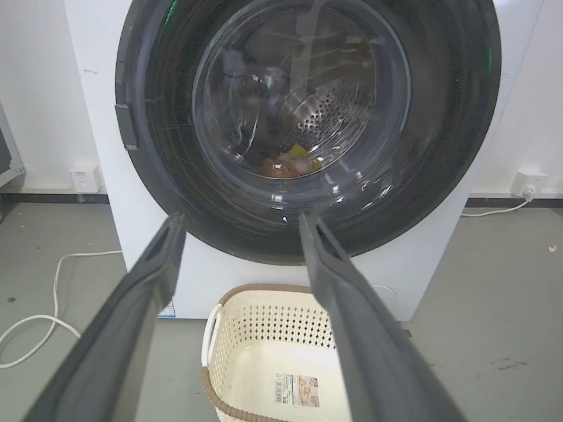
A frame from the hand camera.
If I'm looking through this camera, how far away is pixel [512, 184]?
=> 116.1cm
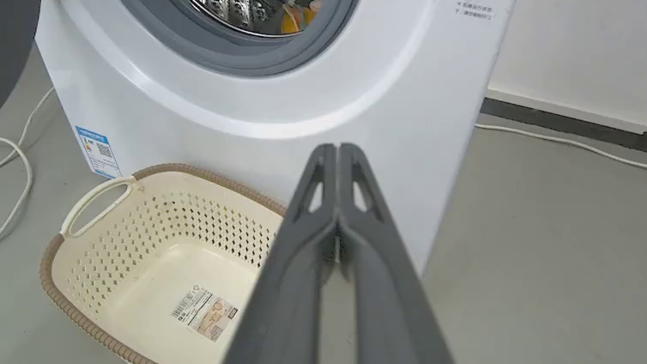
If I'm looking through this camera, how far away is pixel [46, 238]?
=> 71.2cm
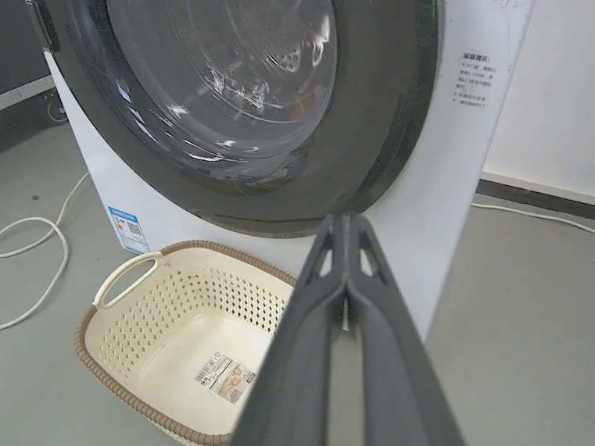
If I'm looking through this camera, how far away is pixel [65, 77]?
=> 51.9cm
